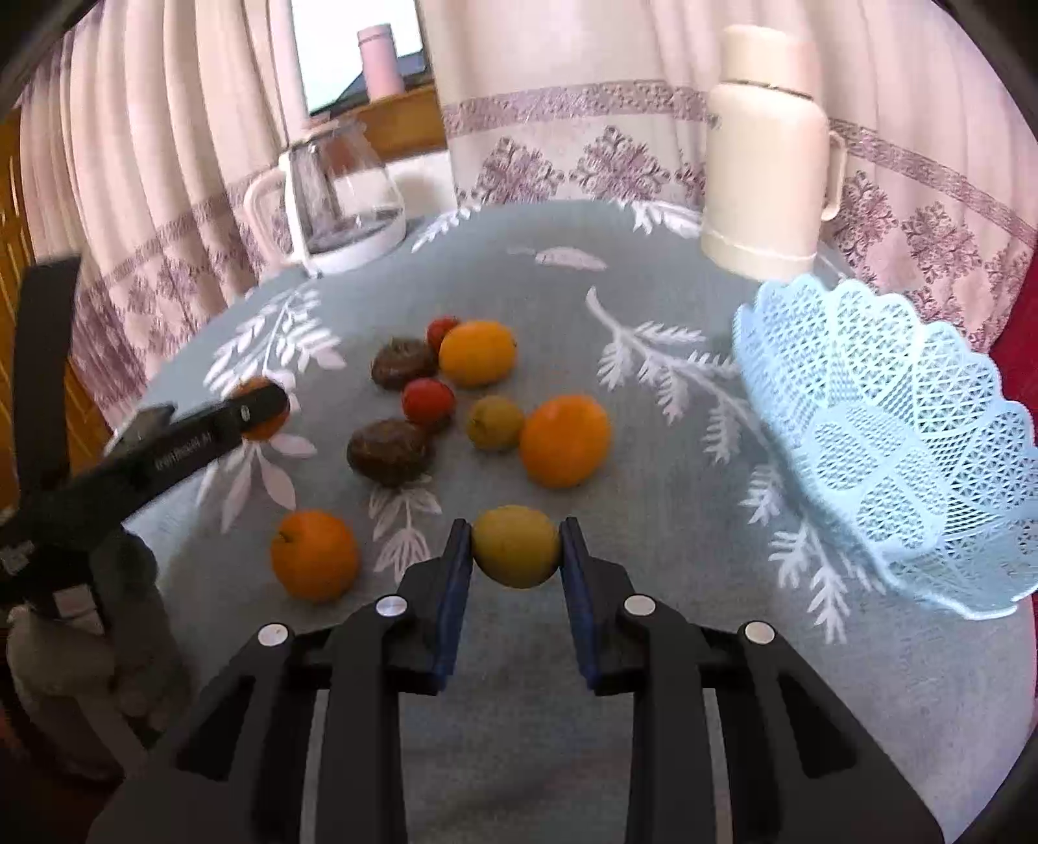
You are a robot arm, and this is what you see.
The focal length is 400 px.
Q1. If the image is covered over from the top downward, is the yellow-green fruit near column 513, row 540 hidden before the small yellow fruit near column 477, row 352? Return JSON.
A1. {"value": "no"}

Q2. Compared with the yellow-green fruit near column 513, row 540, does the orange near column 564, row 443 need the focus ring turned more toward infinity? Return JSON.
A2. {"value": "yes"}

